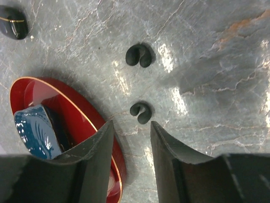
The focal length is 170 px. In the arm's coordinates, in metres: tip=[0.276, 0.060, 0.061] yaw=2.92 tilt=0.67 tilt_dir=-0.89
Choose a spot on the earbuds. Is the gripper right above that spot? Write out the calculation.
Earbuds: pixel (141, 112)
Spot straight below the gripper: (155, 102)
Offset right in the image: about -0.018 m
Offset up in the image: about -0.018 m
Image right, in the arm's axes = (cos(yaw), sin(yaw)) = (cos(2.92), sin(2.92)) = (-0.976, 0.220)
Image up, in the arm's axes = (-sin(yaw), cos(yaw)) = (-0.220, -0.976)
Move = offset right * image right + offset up * image up = -0.018 * (-0.976, 0.220) + (-0.018) * (-0.220, -0.976) = (0.022, 0.014) m
New position = tip + move = (0.276, 0.060) + (0.022, 0.014) = (0.298, 0.074) m
Distance to move = sqrt(0.022^2 + 0.014^2) = 0.026 m
Lined up (within 0.02 m)? 0.026 >= 0.02, so no
